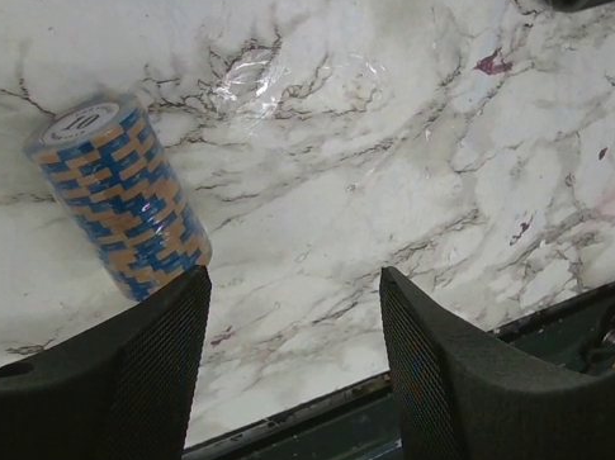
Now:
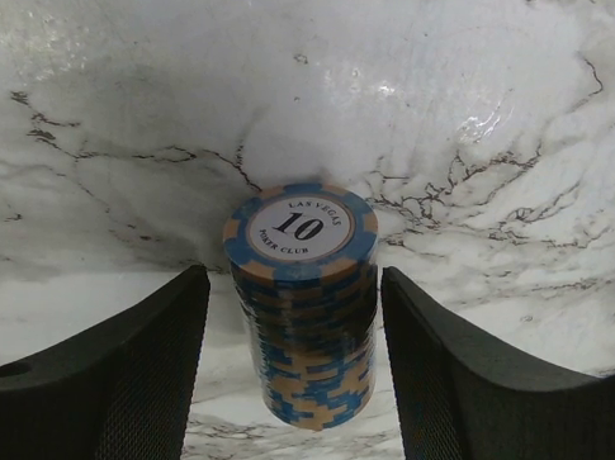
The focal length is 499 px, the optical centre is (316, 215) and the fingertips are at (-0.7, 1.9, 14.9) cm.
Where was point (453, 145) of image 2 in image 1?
[202, 42]
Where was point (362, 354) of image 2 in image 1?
[172, 214]
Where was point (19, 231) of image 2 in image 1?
out of view
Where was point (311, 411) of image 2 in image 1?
[152, 278]
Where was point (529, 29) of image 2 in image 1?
out of view
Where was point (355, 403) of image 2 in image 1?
[190, 264]
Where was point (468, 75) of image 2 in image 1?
out of view
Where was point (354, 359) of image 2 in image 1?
[165, 218]
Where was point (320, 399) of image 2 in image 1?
[153, 264]
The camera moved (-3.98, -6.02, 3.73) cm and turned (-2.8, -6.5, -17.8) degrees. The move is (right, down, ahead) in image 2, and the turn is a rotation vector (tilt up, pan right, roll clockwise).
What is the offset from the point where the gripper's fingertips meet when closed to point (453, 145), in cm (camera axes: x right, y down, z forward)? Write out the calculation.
In image 1: (202, 42)
Lens distortion: small
Corrected for the turn = (202, 42) rotated by (2.8, 6.5, 17.8) degrees = (320, -1)
Disparity in y = -1 - 145 = -146 px
Pixels from centre = -1 - 215 = -216 px
Depth = (focal length · move down - pixels from centre · move ahead) / disparity = (499 · (-6.02) - (-216) · 3.73) / (-146) = (-3003.98 - (-805.68)) / (-146) = -2198.3 / (-146) = 15.1 cm
Right of the camera = (x - centre x) · depth / focal length = (453 - 316) · 15.1 / 499 = 4.1 cm
Down from the camera = (y - centre y) · depth / focal length = (145 - 215) · 15.1 / 499 = -2.1 cm
From the fingertips = (right, down, depth) - fingertips = (4.1, -2.1, 15.1) - (-0.7, 1.9, 14.9) = (4.8, -4.0, 0.2) cm
Would closing now pinch that exact spot? no
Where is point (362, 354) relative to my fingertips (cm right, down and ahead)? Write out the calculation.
In image 1: (172, 214)
Lens distortion: small
Corrected for the turn = (172, 214) rotated by (2.8, 6.5, 17.8) degrees = (241, 156)
Disparity in y = 156 - 354 = -198 px
Pixels from centre = 156 - 215 = -59 px
Depth = (focal length · move down - pixels from centre · move ahead) / disparity = (499 · (-6.02) - (-59) · 3.73) / (-198) = (-3003.98 - (-220.07)) / (-198) = -2783.91 / (-198) = 14.1 cm
Right of the camera = (x - centre x) · depth / focal length = (362 - 316) · 14.1 / 499 = 1.3 cm
Down from the camera = (y - centre y) · depth / focal length = (354 - 215) · 14.1 / 499 = 3.9 cm
From the fingertips = (right, down, depth) - fingertips = (1.3, 3.9, 14.1) - (-0.7, 1.9, 14.9) = (2.0, 2.0, -0.8) cm
Would closing now pinch that exact spot? yes
